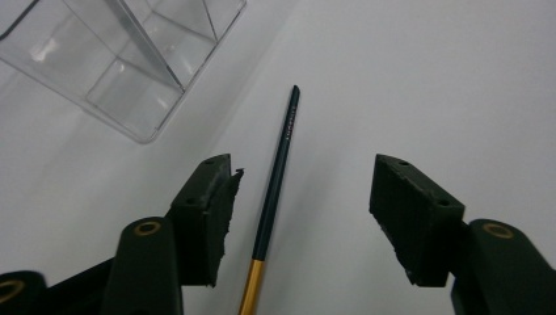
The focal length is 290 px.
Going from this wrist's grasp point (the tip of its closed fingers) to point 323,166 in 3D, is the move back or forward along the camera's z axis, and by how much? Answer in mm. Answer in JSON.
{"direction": "forward", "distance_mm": 62}

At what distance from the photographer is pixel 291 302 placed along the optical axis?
0.514ft

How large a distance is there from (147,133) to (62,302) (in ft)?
0.440

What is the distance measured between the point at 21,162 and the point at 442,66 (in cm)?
28.0

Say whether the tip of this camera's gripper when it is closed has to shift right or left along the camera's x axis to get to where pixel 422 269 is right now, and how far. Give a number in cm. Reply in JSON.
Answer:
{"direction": "right", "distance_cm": 2.8}

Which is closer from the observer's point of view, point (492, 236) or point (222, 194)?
point (492, 236)

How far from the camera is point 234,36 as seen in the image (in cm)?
19.8

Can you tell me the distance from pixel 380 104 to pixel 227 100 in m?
0.100

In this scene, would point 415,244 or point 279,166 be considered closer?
point 415,244

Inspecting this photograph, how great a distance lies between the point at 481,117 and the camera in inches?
7.15

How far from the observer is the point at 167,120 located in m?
0.184

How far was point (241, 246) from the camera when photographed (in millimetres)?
164

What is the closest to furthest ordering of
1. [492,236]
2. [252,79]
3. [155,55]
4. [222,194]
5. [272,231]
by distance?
1. [492,236]
2. [222,194]
3. [155,55]
4. [272,231]
5. [252,79]

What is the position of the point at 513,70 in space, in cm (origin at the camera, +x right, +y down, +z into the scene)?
(15.8, -5.9, 18.9)

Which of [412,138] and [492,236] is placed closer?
[492,236]

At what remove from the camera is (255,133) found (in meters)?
0.181

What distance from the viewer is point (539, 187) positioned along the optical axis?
17.1cm

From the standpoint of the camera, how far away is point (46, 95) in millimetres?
189

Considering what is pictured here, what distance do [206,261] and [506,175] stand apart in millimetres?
188

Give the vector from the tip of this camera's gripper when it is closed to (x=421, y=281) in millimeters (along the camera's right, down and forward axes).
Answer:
(28, 25, -39)

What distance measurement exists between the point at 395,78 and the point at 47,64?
0.602 ft

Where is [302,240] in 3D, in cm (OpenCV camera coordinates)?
(1.4, 4.8, 16.5)

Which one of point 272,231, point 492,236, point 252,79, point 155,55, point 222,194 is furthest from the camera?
point 252,79

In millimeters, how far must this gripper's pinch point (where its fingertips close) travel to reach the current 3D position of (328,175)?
64

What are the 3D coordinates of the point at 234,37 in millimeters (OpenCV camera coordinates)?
(-31, -84, 198)

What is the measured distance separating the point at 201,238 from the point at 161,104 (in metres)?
0.138

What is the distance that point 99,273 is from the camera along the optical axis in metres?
0.063
